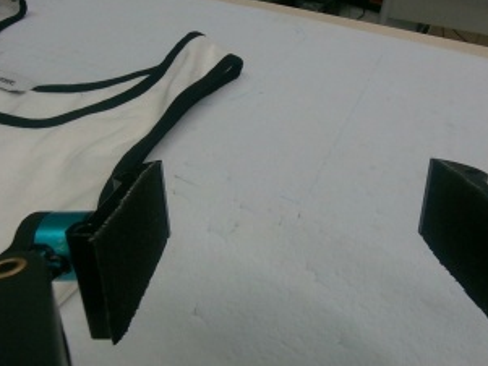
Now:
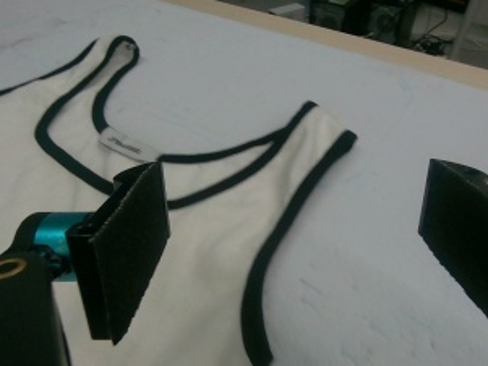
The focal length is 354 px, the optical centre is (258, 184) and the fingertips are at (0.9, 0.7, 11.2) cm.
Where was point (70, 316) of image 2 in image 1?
out of view
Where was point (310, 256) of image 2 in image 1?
[186, 157]
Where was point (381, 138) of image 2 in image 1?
[271, 67]
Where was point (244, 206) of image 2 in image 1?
[121, 120]
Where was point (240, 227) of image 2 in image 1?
[115, 135]
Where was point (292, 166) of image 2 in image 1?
[173, 83]
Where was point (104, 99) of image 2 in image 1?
out of view
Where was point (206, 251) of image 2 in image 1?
[76, 156]
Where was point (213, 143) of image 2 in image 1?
[98, 76]
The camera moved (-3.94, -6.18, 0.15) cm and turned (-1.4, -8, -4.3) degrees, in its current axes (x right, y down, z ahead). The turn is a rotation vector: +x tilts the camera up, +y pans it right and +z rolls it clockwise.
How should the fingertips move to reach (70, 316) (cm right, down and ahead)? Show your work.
Match in image 1: out of view, so can't triangulate
Depth by eye: about 16.6 cm
Right of the camera = (x - centre x) * depth / focal length = (70 - 258) * 16.6 / 354 = -8.8 cm
Down from the camera = (y - centre y) * depth / focal length = (316 - 184) * 16.6 / 354 = 6.2 cm
Offset = (right, down, depth) - fingertips = (-8.8, 6.2, 16.6) - (0.9, 0.7, 11.2) = (-9.7, 5.5, 5.4) cm
Between the fingers? no
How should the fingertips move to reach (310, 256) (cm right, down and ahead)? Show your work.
Match in image 1: (186, 157)
Lens distortion: small
Without the rotation = (186, 157) rotated by (1.4, 8, 4.3) degrees = (239, 145)
Disparity in y = 145 - 256 = -111 px
Pixels from centre = 145 - 184 = -39 px
Depth = (focal length * move down - pixels from centre * move ahead) / disparity = (354 * (-6.18) - (-39) * 0.15) / (-111) = (-2187.72 - (-5.85)) / (-111) = -2181.87 / (-111) = 19.7 cm
Right of the camera = (x - centre x) * depth / focal length = (310 - 258) * 19.7 / 354 = 2.9 cm
Down from the camera = (y - centre y) * depth / focal length = (256 - 184) * 19.7 / 354 = 4.0 cm
Offset = (right, down, depth) - fingertips = (2.9, 4.0, 19.7) - (0.9, 0.7, 11.2) = (2.0, 3.3, 8.5) cm
Between the fingers? no
